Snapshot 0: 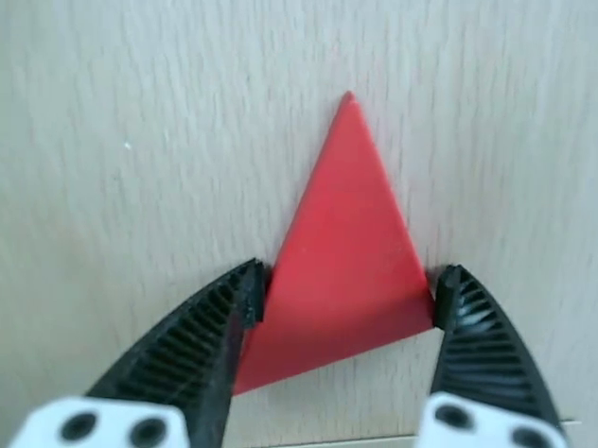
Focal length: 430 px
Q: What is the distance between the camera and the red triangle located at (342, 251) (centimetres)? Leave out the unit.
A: 11.4
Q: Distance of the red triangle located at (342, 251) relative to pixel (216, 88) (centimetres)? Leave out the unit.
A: 5.2
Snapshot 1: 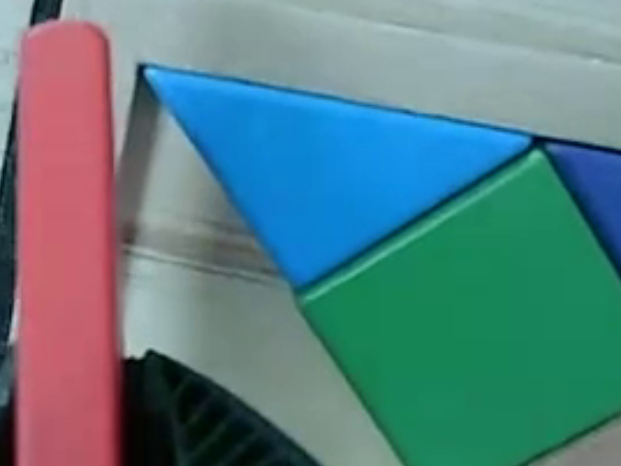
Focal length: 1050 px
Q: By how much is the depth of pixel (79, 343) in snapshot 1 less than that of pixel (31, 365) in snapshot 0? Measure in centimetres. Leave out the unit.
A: 3.1
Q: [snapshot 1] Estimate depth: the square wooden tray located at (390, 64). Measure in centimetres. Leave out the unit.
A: 13.8
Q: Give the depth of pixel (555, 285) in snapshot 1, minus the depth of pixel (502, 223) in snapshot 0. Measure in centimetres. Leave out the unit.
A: 2.4
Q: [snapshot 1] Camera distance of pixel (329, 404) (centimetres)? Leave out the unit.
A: 14.8
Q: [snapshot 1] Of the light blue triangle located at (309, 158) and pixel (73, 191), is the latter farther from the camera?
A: Nope.
